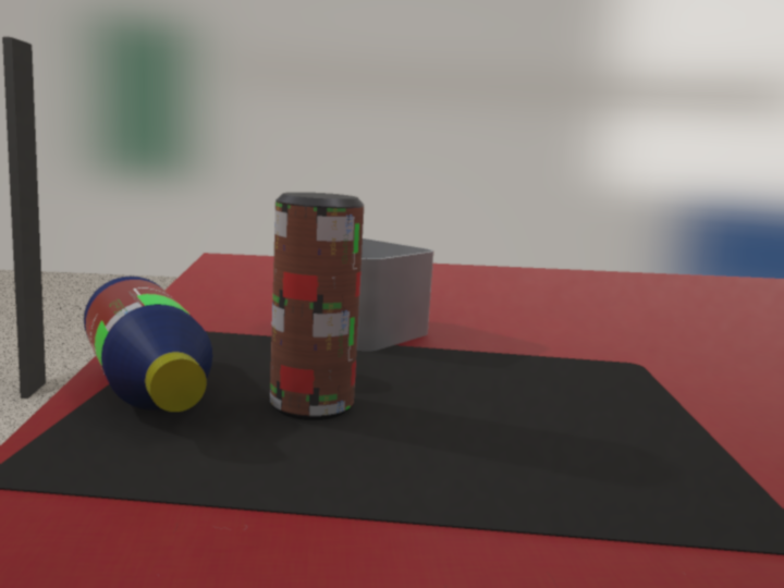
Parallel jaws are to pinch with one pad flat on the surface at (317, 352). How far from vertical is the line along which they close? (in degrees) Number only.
90
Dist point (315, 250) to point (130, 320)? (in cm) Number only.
11.5
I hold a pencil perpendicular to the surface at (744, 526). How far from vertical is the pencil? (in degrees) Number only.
0
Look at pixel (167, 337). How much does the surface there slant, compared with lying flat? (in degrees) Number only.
31
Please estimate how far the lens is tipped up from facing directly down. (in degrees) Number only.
78
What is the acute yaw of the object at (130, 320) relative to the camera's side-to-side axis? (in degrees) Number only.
61
